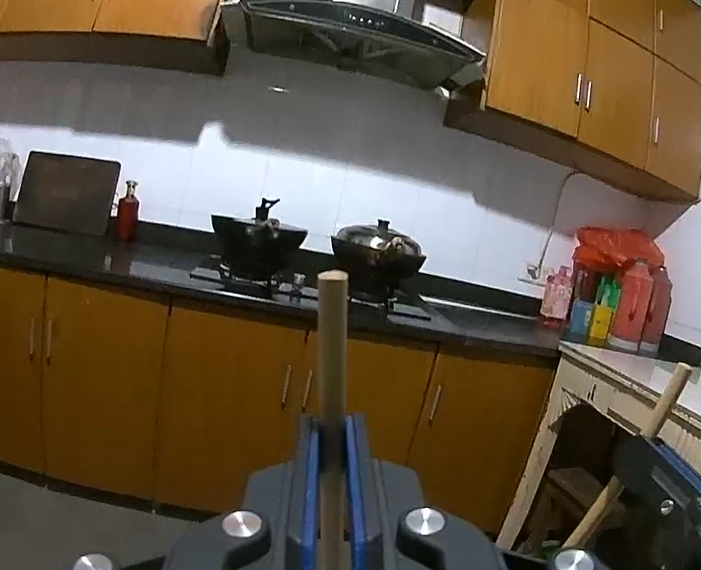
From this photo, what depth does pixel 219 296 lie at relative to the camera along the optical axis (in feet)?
4.165

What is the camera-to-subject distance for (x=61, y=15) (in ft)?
4.101

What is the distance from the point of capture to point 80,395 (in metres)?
1.248

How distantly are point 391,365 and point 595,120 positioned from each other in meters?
1.203

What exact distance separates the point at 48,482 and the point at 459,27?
236.7cm

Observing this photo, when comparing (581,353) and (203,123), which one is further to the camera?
(203,123)

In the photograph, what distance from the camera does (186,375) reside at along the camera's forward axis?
129.0 centimetres

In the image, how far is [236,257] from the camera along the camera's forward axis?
1.502 meters

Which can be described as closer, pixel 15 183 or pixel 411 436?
pixel 411 436

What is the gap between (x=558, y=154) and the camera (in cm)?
185.1

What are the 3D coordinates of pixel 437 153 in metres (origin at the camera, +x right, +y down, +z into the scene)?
(0.354, -0.538, 1.900)

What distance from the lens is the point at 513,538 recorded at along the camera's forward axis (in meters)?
1.425

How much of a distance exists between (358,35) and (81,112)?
114.1cm

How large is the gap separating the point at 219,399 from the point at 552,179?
1654mm

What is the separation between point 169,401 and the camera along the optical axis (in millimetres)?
1294

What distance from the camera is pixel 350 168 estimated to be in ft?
6.085

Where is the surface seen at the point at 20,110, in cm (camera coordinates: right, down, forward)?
(-138.0, -76.2, 159.9)

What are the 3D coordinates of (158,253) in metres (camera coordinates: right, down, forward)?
(-0.673, -0.118, 1.604)

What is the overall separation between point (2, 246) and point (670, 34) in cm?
274.6

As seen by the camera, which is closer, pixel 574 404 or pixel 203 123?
pixel 574 404

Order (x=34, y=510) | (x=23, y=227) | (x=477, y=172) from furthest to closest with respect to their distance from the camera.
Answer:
(x=477, y=172) > (x=23, y=227) > (x=34, y=510)

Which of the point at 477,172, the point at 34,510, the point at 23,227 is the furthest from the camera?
the point at 477,172

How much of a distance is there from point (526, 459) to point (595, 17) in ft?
5.598
